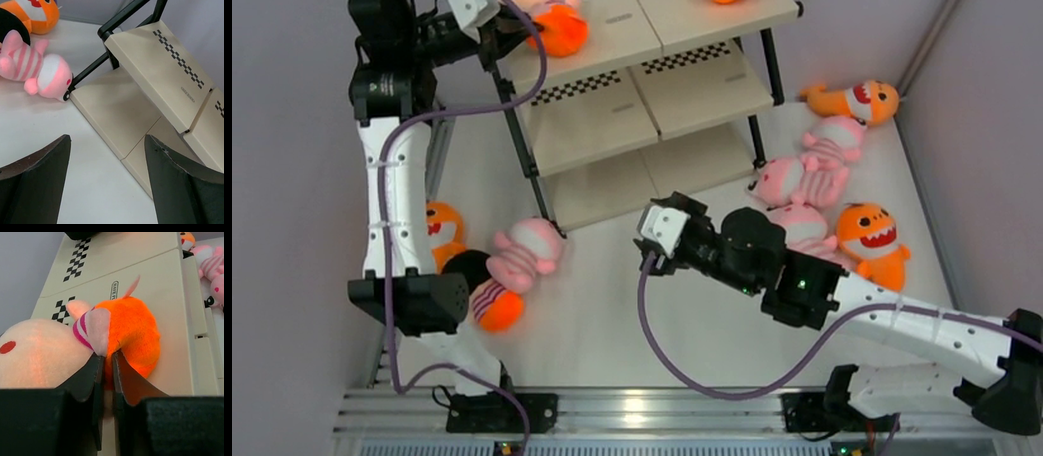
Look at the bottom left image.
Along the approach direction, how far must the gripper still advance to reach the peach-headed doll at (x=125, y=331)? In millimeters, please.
8 millimeters
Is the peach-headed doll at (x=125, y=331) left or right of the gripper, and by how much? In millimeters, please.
11 millimeters right
